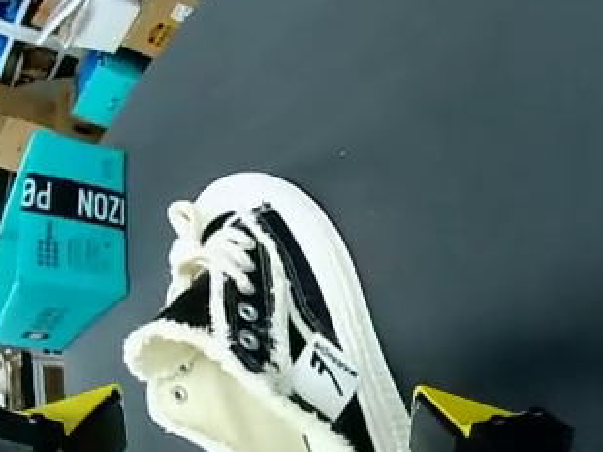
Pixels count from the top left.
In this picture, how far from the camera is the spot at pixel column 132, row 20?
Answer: It's roughly 139.2 centimeters from the lens.
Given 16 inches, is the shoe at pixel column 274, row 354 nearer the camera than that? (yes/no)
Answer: yes
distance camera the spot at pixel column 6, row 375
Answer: Somewhere near 108.5 centimeters.
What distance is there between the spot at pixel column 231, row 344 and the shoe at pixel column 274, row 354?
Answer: About 2.2 centimeters apart.
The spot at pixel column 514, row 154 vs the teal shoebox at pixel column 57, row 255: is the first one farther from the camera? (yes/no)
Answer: no
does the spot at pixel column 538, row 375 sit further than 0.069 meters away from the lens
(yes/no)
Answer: yes
